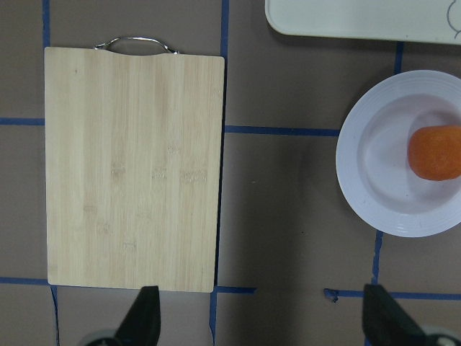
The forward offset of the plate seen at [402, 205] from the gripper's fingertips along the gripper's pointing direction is twelve inches.
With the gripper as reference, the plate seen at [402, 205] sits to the right.
